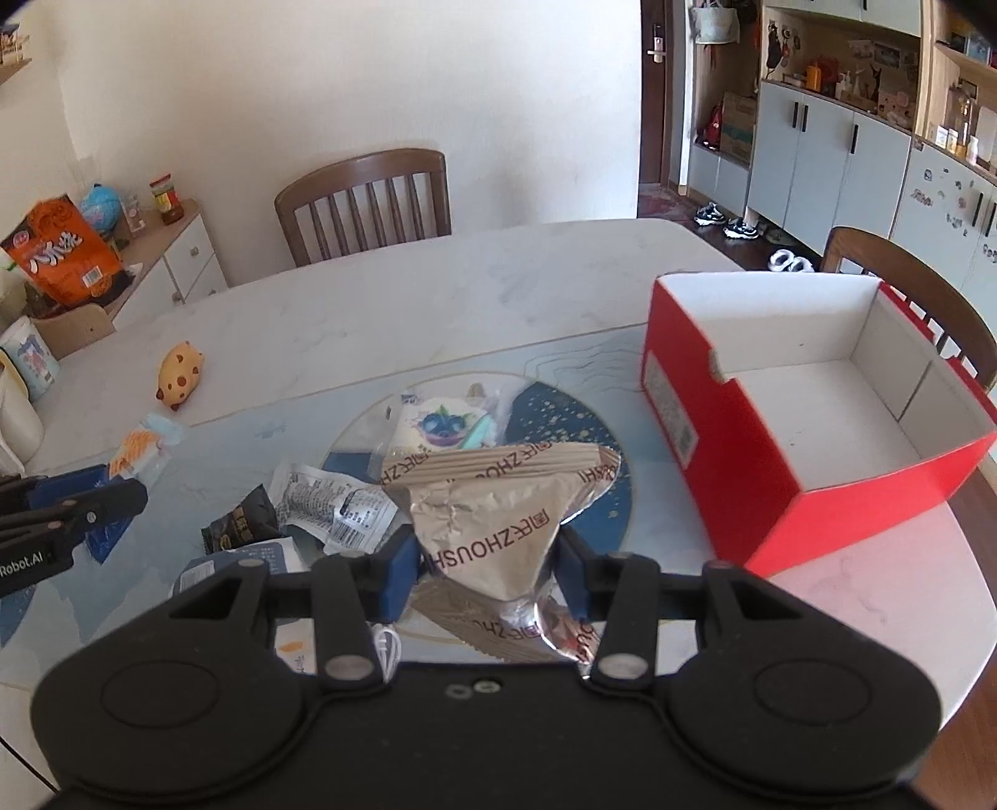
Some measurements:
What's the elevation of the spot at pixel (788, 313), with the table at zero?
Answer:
6.9 cm
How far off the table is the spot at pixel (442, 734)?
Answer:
22.2 cm
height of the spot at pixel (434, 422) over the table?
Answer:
3.9 cm
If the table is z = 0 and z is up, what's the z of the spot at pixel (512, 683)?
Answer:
21.7 cm
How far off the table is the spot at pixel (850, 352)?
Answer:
1.6 cm
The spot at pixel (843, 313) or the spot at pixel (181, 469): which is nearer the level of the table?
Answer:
The spot at pixel (181, 469)
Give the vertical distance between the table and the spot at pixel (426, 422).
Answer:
3.9 cm
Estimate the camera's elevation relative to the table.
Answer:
28.0 cm
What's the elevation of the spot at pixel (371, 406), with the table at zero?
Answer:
0.0 cm
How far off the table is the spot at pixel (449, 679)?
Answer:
21.8 cm
